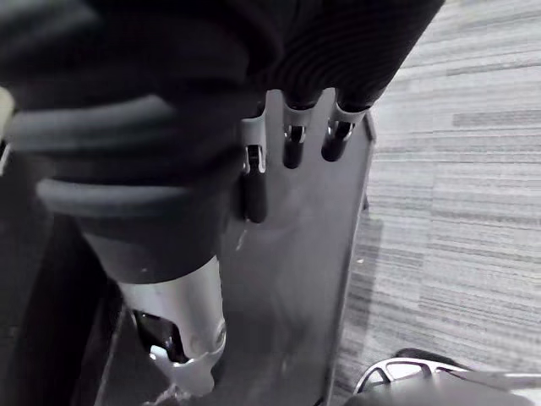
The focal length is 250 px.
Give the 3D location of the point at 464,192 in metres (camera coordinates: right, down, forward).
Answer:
(0.397, -0.041, 0.508)

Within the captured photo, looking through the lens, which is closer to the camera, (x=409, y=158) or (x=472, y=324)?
(x=472, y=324)

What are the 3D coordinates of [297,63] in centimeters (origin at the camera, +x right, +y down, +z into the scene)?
(0.8, -3.8, 6.6)

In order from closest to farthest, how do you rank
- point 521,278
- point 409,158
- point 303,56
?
1. point 303,56
2. point 521,278
3. point 409,158

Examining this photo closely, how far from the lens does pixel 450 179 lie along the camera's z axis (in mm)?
525

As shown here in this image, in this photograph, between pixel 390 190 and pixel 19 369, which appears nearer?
pixel 19 369

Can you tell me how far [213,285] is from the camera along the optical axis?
0.232 ft

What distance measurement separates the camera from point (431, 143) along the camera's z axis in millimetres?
559

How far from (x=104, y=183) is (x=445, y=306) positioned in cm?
59.3

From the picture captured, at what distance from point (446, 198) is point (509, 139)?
0.158 meters

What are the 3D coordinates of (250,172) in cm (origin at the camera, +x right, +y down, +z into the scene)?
(-0.8, -2.3, 14.7)

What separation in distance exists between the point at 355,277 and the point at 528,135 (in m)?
0.430

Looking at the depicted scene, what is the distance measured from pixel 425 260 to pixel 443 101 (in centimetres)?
35.5

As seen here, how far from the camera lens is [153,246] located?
0.055 metres

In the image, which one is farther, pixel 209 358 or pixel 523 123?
pixel 523 123

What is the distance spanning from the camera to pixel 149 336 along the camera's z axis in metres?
0.070

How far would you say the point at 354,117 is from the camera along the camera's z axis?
12.8 centimetres

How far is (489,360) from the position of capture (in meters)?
0.425

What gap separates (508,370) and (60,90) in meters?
0.634

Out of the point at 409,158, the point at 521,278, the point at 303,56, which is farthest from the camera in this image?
the point at 409,158

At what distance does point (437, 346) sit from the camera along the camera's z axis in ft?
1.531

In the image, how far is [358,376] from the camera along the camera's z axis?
524 millimetres

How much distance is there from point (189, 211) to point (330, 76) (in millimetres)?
55
